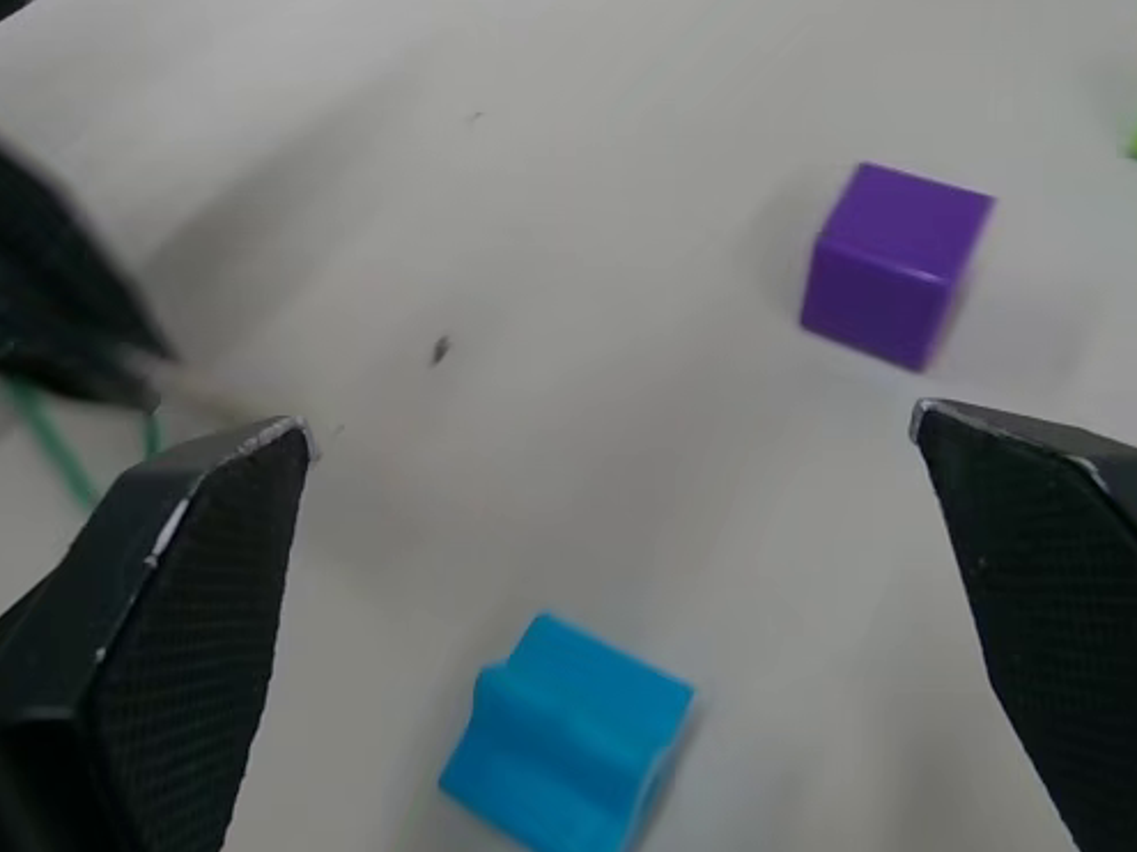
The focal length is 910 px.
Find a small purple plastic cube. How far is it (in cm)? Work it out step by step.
Location: (892, 251)
Edge pixels: (855, 345), (923, 177)
Apparent size = √((923 - 855)² + (345 - 177)²) = 181 px
Actual size ≈ 3.8 cm
Depth = focal length · actual size / apparent size = 910 · 3.8 / 181 = 19.1 cm
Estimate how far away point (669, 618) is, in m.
0.166
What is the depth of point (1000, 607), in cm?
8.6
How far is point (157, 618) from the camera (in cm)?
6.4
